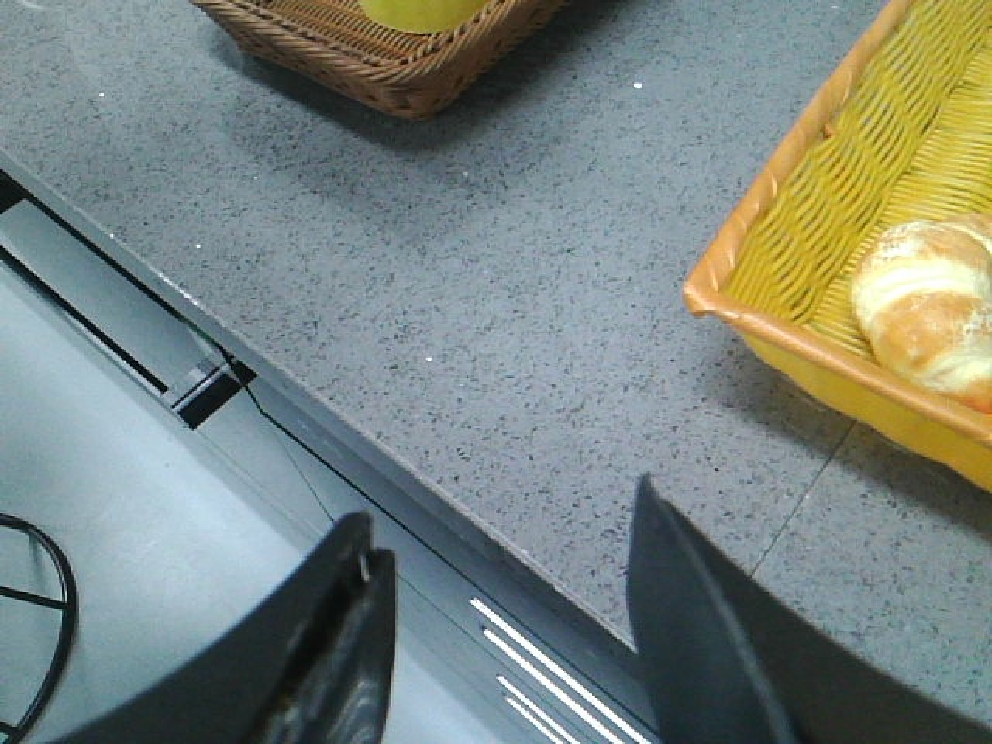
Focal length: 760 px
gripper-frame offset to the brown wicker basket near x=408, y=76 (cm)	left 5.0 / up 6.6 / forward 34.3
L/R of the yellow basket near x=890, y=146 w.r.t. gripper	right
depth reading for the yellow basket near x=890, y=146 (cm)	40.7
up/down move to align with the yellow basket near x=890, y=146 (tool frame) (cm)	up 3.1
